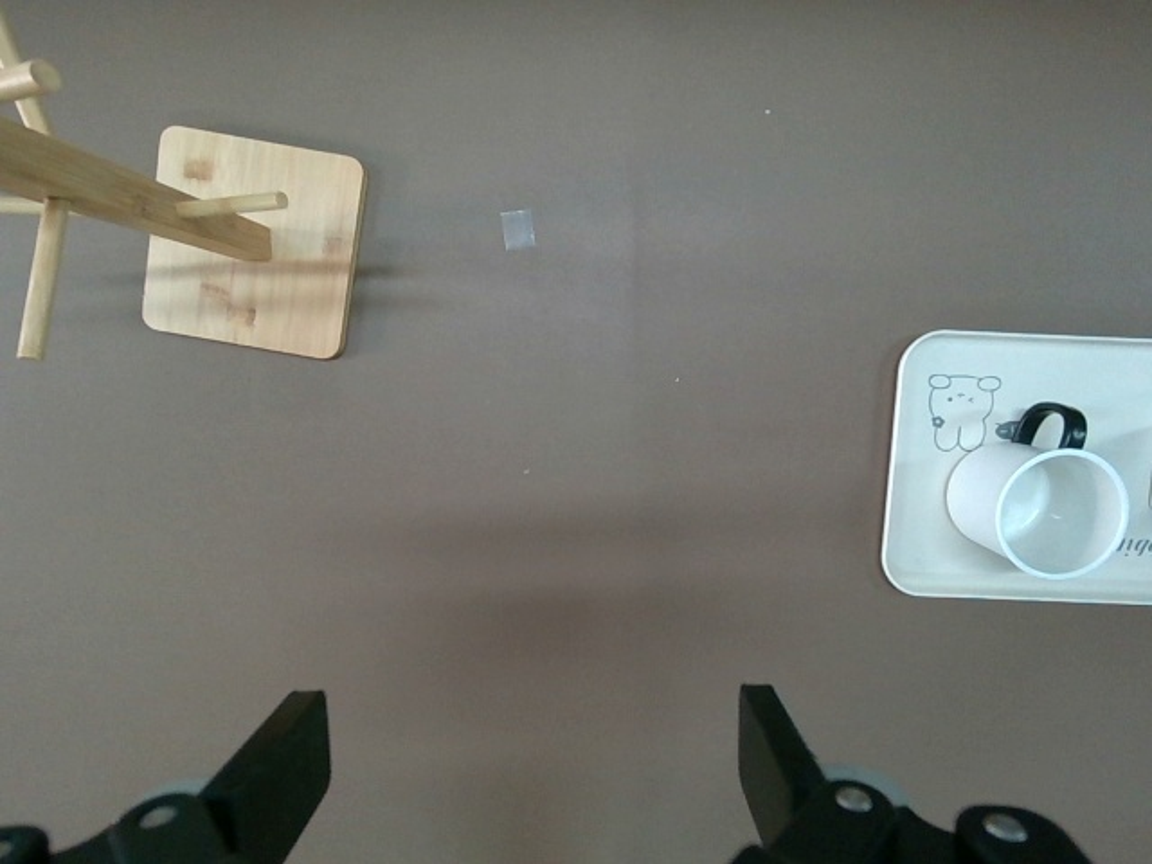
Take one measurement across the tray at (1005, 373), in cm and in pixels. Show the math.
True size ≈ 21.9 cm
Edges: (1015, 597), (1025, 335)
Size in the image = √((1025 − 1015)² + (597 − 335)²) = 262 px
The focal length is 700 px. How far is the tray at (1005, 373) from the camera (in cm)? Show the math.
Depth = focal length × true size / size in the image = 700 × 21.9 / 262 = 58.5 cm
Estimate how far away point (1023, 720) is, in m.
0.59
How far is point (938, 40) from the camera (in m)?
0.54
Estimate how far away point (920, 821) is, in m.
0.11
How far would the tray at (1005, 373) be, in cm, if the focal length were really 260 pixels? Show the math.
Depth = focal length × true size / size in the image = 260 × 21.9 / 262 = 21.7 cm
